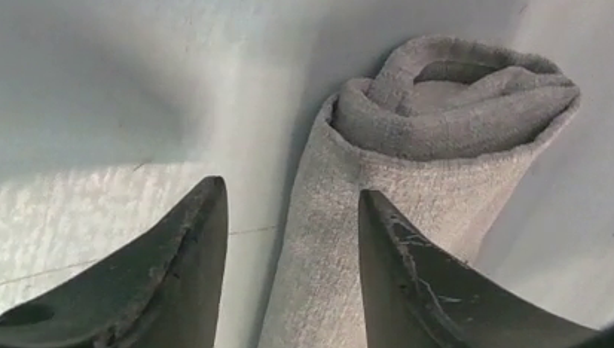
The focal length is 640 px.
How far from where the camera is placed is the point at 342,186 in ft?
0.543

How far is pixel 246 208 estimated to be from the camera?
0.177 m

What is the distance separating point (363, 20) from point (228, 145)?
4.7cm

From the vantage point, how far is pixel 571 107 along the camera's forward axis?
0.178 m

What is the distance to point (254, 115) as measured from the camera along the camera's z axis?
6.19 inches

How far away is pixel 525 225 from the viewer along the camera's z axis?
325mm

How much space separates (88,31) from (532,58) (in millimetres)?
131

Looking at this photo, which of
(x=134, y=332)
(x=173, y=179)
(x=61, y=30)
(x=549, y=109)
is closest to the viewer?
(x=134, y=332)

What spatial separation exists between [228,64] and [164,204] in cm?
3.9

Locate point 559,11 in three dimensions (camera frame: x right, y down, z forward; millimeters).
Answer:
(88, -57, 219)

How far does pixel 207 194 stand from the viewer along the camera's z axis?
135 mm

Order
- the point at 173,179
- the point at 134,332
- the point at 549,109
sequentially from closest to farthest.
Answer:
the point at 134,332 → the point at 173,179 → the point at 549,109

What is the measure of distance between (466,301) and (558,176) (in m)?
0.252

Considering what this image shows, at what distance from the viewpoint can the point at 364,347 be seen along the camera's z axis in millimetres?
207

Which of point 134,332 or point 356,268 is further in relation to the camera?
point 356,268

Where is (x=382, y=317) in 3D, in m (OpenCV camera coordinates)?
(0.013, 0.024, 0.108)

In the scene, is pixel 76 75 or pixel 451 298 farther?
pixel 76 75

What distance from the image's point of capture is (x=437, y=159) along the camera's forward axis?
16.1 centimetres

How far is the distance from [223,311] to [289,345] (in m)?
0.023

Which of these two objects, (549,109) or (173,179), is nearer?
(173,179)

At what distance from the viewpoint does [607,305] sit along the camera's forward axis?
58.3cm

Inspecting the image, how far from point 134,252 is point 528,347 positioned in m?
0.062

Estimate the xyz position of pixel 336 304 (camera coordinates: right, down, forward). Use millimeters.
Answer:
(8, 37, 188)
